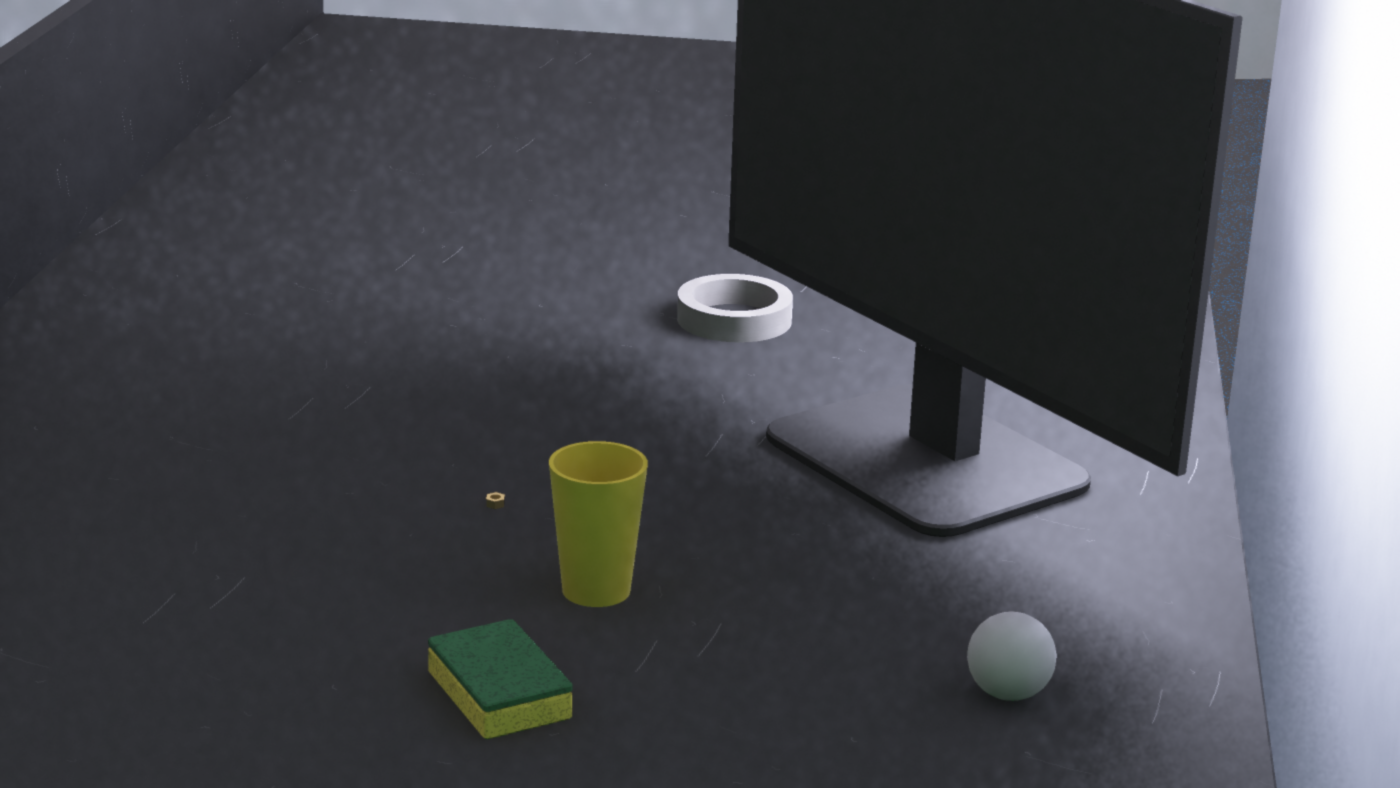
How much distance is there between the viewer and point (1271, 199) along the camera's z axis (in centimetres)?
279.9

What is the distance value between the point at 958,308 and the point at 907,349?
0.938 ft

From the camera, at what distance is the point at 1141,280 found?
1657mm

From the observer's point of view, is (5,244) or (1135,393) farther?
(5,244)

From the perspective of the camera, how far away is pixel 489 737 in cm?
151.3

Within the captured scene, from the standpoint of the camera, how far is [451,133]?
2.610 metres

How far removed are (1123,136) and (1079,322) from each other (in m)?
0.145

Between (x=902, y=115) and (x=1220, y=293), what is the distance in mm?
2298

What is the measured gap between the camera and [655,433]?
1933 millimetres

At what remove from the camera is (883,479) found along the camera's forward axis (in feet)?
6.060

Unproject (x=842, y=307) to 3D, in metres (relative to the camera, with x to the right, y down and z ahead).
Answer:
(0.127, -0.077, 2.190)

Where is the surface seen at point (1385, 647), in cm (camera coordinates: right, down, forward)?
(50.1, 18.5, 179.0)

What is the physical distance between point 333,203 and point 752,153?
0.570 metres

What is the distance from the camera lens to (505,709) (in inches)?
59.55

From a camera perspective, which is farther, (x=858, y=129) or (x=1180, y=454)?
(x=858, y=129)

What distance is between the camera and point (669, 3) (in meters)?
4.883

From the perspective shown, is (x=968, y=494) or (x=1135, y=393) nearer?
(x=1135, y=393)
